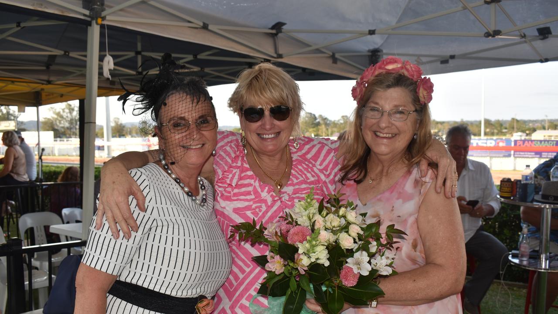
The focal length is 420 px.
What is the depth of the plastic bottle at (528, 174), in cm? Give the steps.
Endpoints: (527, 164), (527, 182)
Actual size ~ 17.8 cm
Apparent size = 182 - 164 = 18 px
Distance = focal length * actual size / apparent size = 420 * 17.8 / 18 = 415.3 cm
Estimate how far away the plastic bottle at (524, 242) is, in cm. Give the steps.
Endpoints: (523, 223), (524, 260)
Actual size ~ 38.2 cm
Apparent size = sqrt((524 - 523)**2 + (260 - 223)**2) = 37 px
Distance = focal length * actual size / apparent size = 420 * 38.2 / 37 = 433.6 cm
